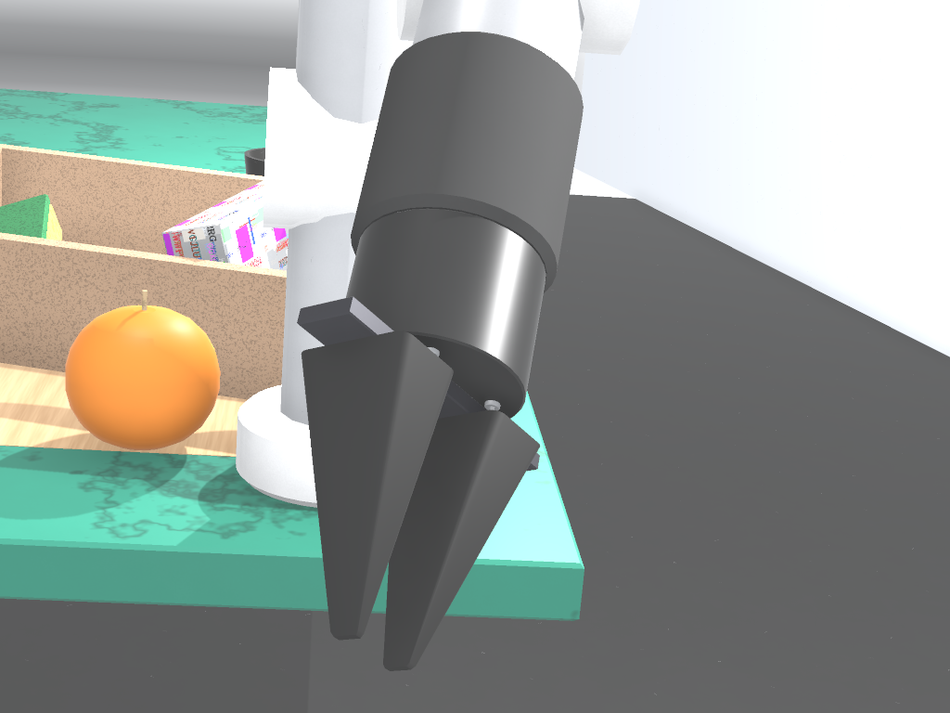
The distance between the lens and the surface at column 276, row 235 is 1.04 metres.
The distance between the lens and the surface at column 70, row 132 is 1.70 metres.
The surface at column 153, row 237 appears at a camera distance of 1.21 metres.
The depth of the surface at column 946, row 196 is 3.99 metres.
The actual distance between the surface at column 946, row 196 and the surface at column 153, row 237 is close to 3.11 metres.
